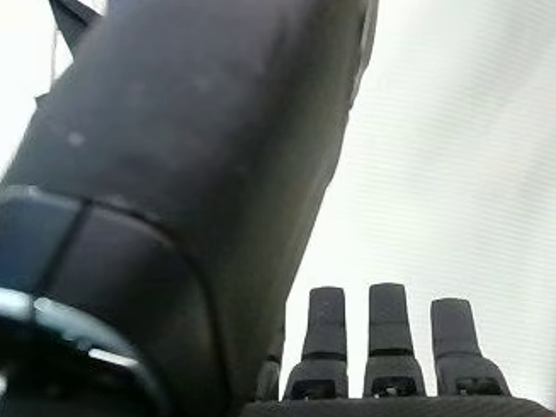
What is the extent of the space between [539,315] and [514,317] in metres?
0.02

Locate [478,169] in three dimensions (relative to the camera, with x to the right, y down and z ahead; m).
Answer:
(0.124, -0.024, 0.311)

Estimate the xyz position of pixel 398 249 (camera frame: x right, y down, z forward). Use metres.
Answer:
(0.075, 0.025, 0.309)

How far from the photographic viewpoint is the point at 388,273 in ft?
1.01

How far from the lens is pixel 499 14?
1.051 ft

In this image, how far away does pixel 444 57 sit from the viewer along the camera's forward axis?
32.2 centimetres

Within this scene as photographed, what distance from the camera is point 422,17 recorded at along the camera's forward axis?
0.33 m

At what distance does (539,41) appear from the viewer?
1.043ft

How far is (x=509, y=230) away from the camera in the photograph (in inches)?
12.11

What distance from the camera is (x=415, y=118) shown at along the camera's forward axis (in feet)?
1.05

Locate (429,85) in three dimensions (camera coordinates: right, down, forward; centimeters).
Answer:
(9.4, -7.5, 32.1)

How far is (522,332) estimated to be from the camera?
0.30m

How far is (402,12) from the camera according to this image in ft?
1.09
